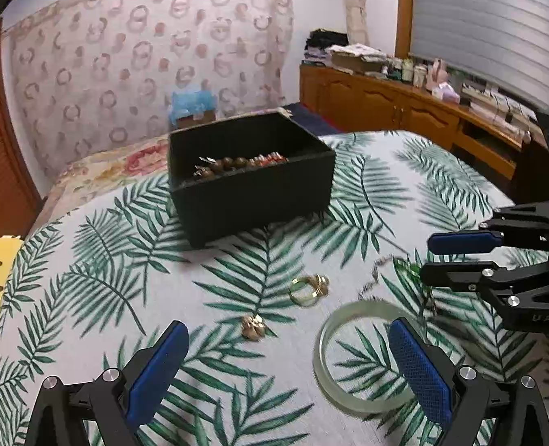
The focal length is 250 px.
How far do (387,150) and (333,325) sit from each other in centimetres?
28.4

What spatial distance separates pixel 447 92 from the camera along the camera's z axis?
99.3cm

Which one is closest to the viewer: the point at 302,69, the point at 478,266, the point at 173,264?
the point at 478,266

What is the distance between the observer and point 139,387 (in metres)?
0.060

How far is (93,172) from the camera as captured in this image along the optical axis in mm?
946

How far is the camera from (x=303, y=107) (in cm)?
139.8

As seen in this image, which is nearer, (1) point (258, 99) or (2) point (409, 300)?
(2) point (409, 300)

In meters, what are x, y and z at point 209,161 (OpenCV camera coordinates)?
(-0.067, -0.064, 0.248)

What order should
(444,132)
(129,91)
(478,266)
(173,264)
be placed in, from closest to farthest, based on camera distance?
(478,266) < (173,264) < (444,132) < (129,91)

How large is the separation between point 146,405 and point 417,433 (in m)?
0.134

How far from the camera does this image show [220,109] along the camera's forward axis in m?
1.908

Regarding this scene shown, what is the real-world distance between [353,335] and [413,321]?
0.145 feet

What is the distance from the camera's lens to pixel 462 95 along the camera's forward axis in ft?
3.592

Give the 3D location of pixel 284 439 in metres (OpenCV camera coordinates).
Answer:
(0.003, 0.107, 0.090)

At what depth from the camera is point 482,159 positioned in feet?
2.835

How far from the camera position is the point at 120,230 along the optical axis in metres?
0.215

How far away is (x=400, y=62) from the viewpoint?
54.27 inches

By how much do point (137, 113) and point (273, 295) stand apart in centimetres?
202.8

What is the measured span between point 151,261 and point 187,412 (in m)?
0.121

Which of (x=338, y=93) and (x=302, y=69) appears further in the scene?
(x=302, y=69)

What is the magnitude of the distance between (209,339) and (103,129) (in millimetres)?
2080

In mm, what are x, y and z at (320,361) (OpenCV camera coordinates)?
(25, 77, 123)
